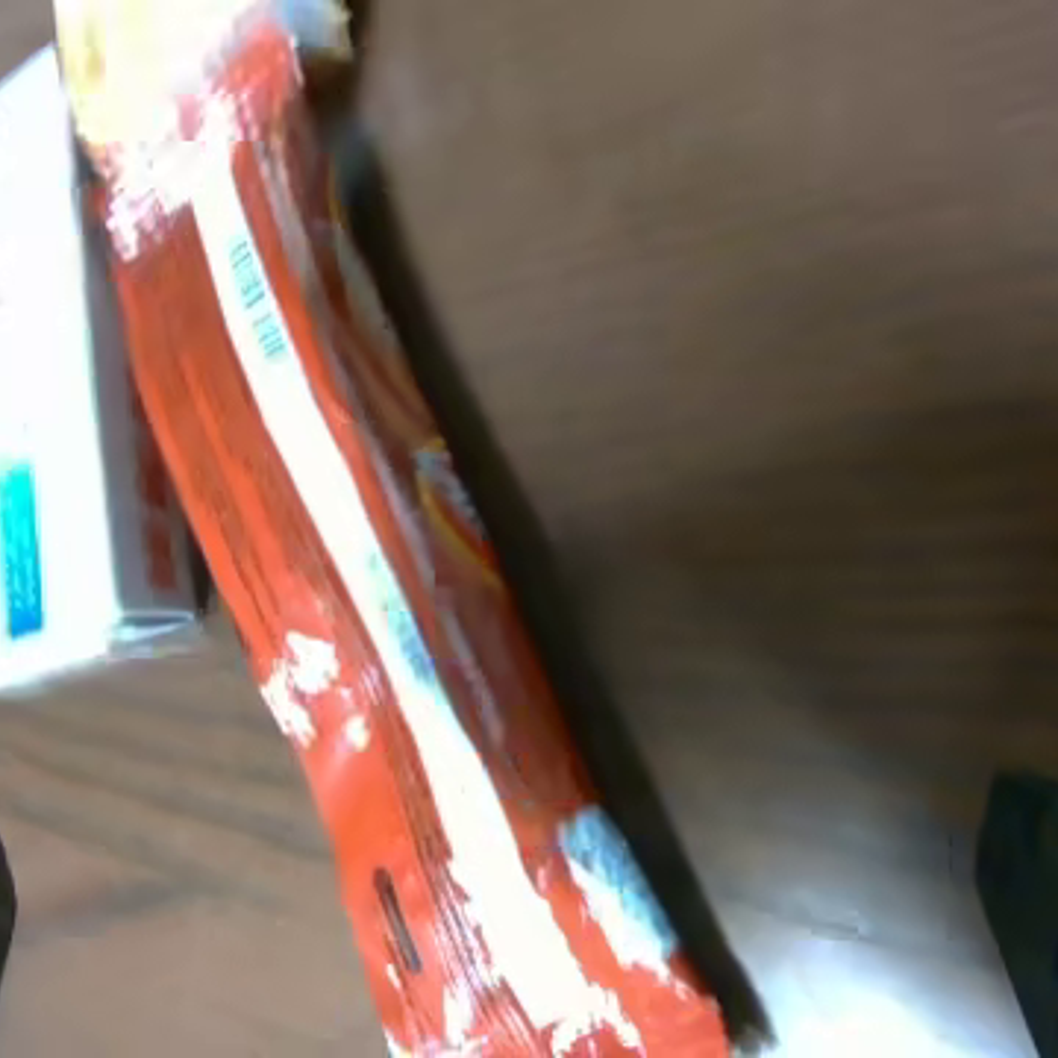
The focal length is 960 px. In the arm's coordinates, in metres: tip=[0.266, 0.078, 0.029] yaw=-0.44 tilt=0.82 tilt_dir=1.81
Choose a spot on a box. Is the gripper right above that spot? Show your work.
Box: pixel (74, 592)
Going straight down, the gripper lands at: (611, 838)
Error right in the image: about -0.098 m
Error up in the image: about 0.035 m
Image right, in the arm's axes = (cos(yaw), sin(yaw)) = (cos(-0.44), sin(-0.44)) = (0.905, -0.426)
Image up, in the arm's axes = (-sin(yaw), cos(yaw)) = (0.426, 0.905)
Move = error right * image right + error up * image up = -0.098 * (0.905, -0.426) + 0.035 * (0.426, 0.905) = (-0.074, 0.073) m
Target = tip + move = (0.266, 0.078) + (-0.074, 0.073) = (0.192, 0.151) m
Distance to move = sqrt((-0.074)^2 + 0.073^2) = 0.104 m
Lined up (within 0.02 m)? 0.104 >= 0.02, so no
